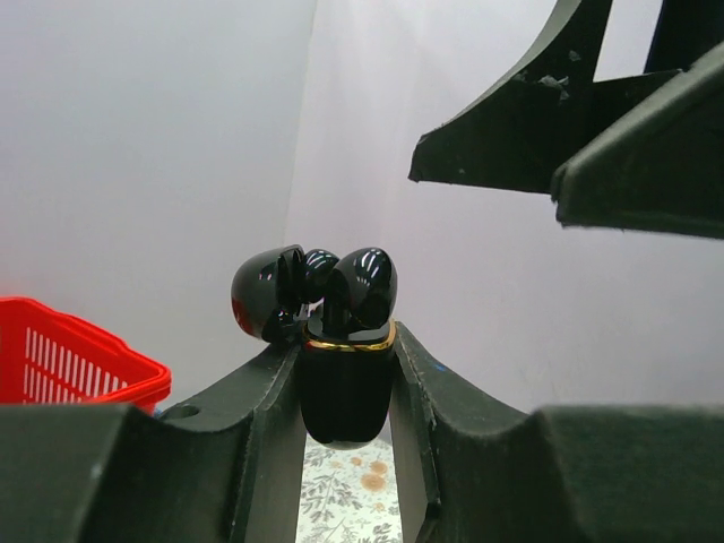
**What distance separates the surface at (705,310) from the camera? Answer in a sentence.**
The camera sees the surface at (705,310) at a depth of 22.7 in.

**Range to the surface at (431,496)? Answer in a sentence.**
The distance between the lens and the surface at (431,496) is 2.5 in.

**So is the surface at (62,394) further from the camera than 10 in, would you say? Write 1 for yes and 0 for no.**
1

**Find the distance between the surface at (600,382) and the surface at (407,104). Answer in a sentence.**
The real-world distance between the surface at (600,382) and the surface at (407,104) is approximately 21.6 in.

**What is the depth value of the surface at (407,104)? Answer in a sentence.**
In this image, the depth of the surface at (407,104) is roughly 30.7 in.

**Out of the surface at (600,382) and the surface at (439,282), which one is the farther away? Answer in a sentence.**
Comparing how far the surface at (600,382) and the surface at (439,282) are from the camera, the farther is the surface at (439,282).

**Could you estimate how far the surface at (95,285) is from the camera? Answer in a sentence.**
In this image, the depth of the surface at (95,285) is roughly 26.8 in.

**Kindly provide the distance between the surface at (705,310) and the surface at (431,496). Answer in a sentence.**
The distance from the surface at (705,310) to the surface at (431,496) is 26.9 in.

